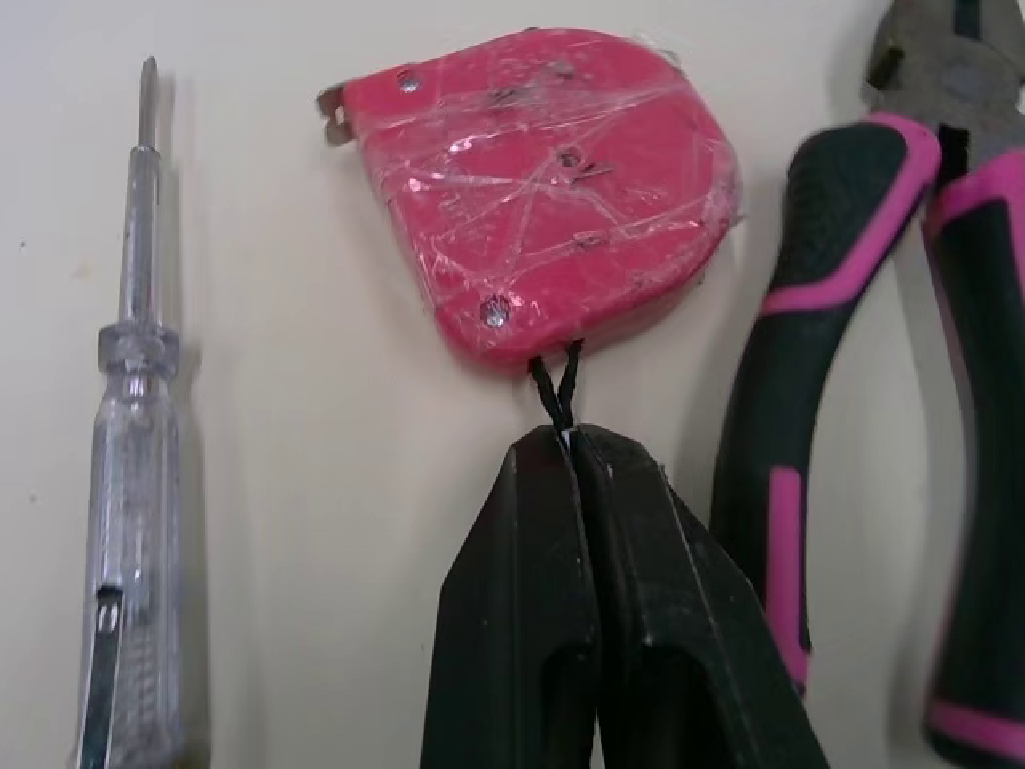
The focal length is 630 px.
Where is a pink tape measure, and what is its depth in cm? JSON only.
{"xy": [545, 193], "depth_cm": 10.3}
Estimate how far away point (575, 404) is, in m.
0.109
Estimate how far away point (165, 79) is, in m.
0.139
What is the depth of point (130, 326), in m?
0.108
